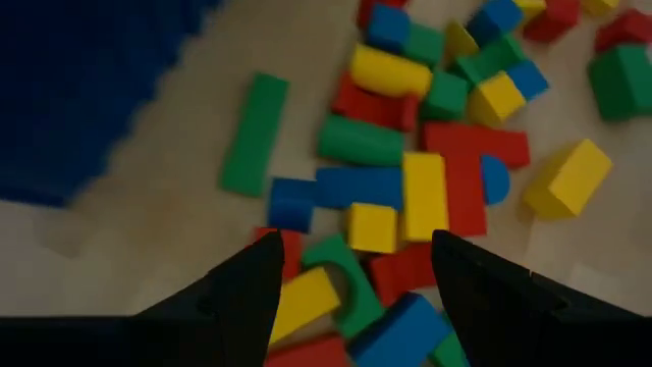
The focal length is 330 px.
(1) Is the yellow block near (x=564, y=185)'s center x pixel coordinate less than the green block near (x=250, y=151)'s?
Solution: no
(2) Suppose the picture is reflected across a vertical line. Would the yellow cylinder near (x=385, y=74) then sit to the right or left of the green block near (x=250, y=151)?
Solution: left
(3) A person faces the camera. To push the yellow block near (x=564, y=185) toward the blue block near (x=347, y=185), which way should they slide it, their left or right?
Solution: right
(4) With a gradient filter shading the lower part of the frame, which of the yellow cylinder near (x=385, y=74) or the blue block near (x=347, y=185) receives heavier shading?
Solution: the blue block
